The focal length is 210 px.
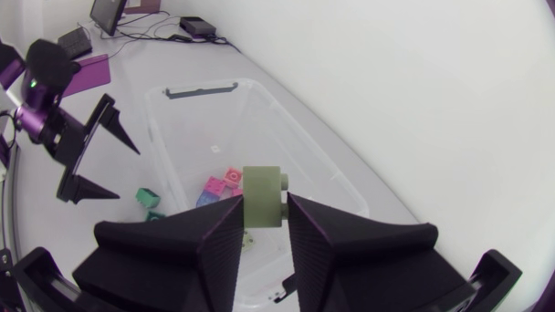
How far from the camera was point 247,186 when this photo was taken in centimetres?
9.8

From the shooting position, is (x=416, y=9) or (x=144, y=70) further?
(x=144, y=70)

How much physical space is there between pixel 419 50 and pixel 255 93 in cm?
42.3

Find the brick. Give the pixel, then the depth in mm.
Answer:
[262, 196], 97 mm

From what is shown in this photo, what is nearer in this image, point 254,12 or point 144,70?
point 144,70

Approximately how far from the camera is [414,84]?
1.380 ft

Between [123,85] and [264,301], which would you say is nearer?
[264,301]

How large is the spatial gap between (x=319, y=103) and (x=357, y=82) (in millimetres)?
152

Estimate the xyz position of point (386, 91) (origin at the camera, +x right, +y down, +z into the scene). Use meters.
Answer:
(0.296, -0.169, 0.486)

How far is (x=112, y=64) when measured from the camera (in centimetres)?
49.8

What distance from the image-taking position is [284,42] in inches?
26.03

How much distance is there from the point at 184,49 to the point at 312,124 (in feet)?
1.942

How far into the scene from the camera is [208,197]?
0.337 metres

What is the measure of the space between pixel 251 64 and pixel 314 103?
324mm

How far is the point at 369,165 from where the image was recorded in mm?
598

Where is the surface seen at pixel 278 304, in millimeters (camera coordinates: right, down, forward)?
(5, 237, 270)

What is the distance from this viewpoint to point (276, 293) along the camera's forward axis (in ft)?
0.445

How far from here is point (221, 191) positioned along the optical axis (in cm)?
35.0
